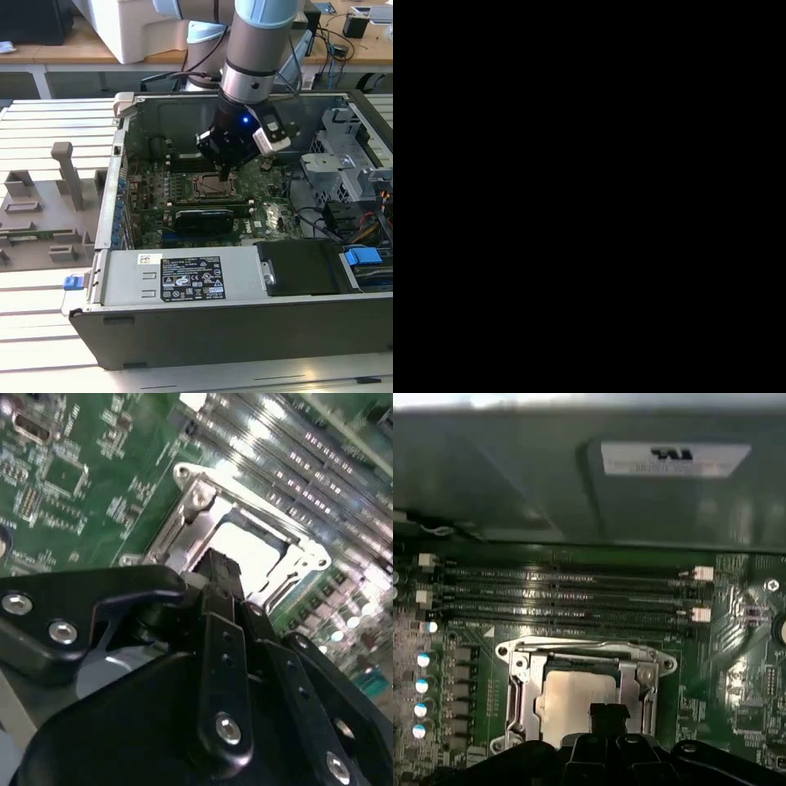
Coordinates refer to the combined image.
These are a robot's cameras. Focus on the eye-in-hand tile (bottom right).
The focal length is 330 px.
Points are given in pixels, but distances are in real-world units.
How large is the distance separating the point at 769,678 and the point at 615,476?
0.150 meters

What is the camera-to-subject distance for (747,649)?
6.95 inches

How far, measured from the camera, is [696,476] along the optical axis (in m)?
0.080

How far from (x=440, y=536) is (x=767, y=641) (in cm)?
19.4

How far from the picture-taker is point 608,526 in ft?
0.468

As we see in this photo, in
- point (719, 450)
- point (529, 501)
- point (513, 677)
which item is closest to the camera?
point (719, 450)

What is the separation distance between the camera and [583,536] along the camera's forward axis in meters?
0.166

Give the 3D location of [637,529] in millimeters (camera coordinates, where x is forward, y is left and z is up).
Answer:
(145, -21, 27)

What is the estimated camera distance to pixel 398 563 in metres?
0.197

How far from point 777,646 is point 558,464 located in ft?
0.517

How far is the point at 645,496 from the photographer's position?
0.099 meters

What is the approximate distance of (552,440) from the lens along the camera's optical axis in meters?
0.067

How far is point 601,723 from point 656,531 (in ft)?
0.286

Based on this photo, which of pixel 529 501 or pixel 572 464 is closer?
pixel 572 464

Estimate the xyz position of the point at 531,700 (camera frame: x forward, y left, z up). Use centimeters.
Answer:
(18.1, 3.2, -6.2)

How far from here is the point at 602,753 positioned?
0.102 m

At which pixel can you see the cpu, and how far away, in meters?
(568, 697), 0.177 meters

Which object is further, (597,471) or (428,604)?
(428,604)
